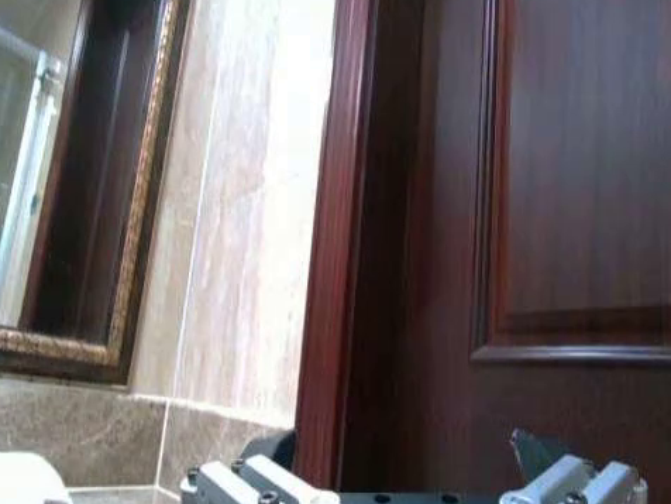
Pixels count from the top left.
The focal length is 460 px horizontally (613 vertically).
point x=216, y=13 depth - 1.028 m
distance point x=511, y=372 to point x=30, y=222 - 1.987 m
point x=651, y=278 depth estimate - 0.424 m
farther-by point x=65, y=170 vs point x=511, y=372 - 1.201 m
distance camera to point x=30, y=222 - 1.921 m
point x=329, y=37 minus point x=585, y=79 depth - 0.245 m
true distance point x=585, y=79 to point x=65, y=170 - 1.705 m
